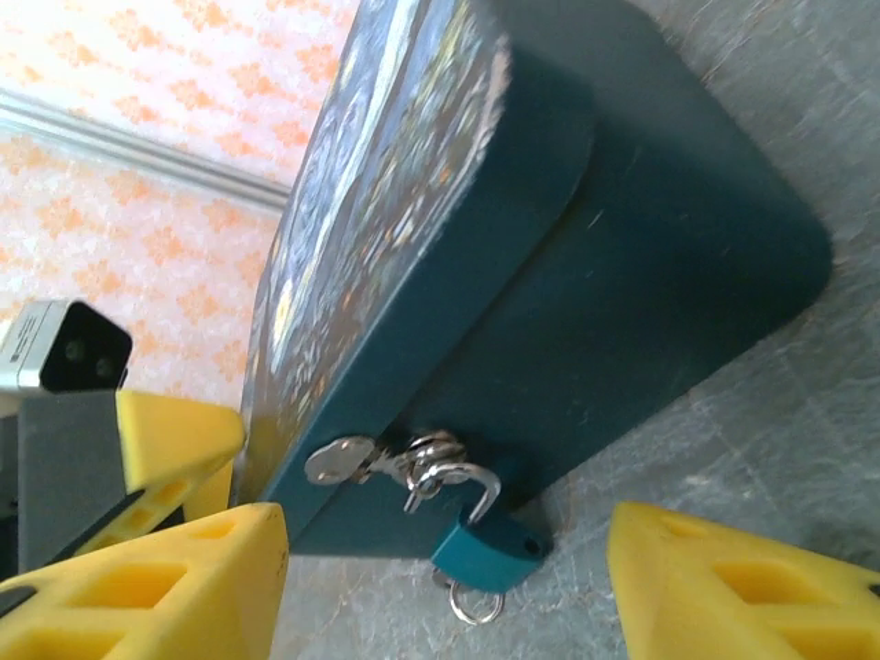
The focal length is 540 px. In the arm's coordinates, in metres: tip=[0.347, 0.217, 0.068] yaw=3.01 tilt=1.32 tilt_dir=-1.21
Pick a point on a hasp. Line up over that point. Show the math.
Hasp: pixel (414, 461)
Spot straight below the gripper: (667, 552)
Error right in the picture ≈ -0.021 m
Error up in the picture ≈ 0.018 m
Picture right, in the arm's axes = (cos(yaw), sin(yaw)) = (cos(3.01), sin(3.01)) = (-0.991, 0.131)
Picture up, in the arm's axes = (-sin(yaw), cos(yaw)) = (-0.131, -0.991)
Move = error right × picture right + error up × picture up = -0.021 × (-0.991, 0.131) + 0.018 × (-0.131, -0.991) = (0.018, -0.021) m
Target = tip + move = (0.347, 0.217) + (0.018, -0.021) = (0.365, 0.196) m
Length of the move = √(0.018² + (-0.021)²) = 0.028 m
Lined up before the move (within 0.02 m)? 0.028 ≥ 0.02, so no
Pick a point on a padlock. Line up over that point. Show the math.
Padlock: pixel (491, 552)
Spot straight below the gripper: (667, 552)
Error right in the picture ≈ -0.041 m
Error up in the picture ≈ 0.005 m
Picture right, in the arm's axes = (cos(yaw), sin(yaw)) = (cos(3.01), sin(3.01)) = (-0.991, 0.131)
Picture up, in the arm's axes = (-sin(yaw), cos(yaw)) = (-0.131, -0.991)
Move = error right × picture right + error up × picture up = -0.041 × (-0.991, 0.131) + 0.005 × (-0.131, -0.991) = (0.040, -0.010) m
Target = tip + move = (0.347, 0.217) + (0.040, -0.010) = (0.387, 0.207) m
Length of the move = √(0.040² + (-0.010)²) = 0.041 m
Lined up before the move (within 0.02 m)? 0.041 ≥ 0.02, so no
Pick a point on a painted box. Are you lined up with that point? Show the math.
Painted box: pixel (550, 248)
Spot straight below the gripper: (667, 552)
Error right in the picture ≈ 0.039 m, after correcting for the viewing angle (in raw pixels, the point is left of the landing spot)
Error up in the picture ≈ 0.032 m
Picture right, in the arm's axes = (cos(yaw), sin(yaw)) = (cos(3.01), sin(3.01)) = (-0.991, 0.131)
Picture up, in the arm's axes = (-sin(yaw), cos(yaw)) = (-0.131, -0.991)
Move = error right × picture right + error up × picture up = 0.039 × (-0.991, 0.131) + 0.032 × (-0.131, -0.991) = (-0.043, -0.027) m
Target = tip + move = (0.347, 0.217) + (-0.043, -0.027) = (0.304, 0.190) m
Length of the move = √((-0.043)² + (-0.027)²) = 0.051 m
Lined up (within 0.02 m)? 0.051 ≥ 0.02, so no
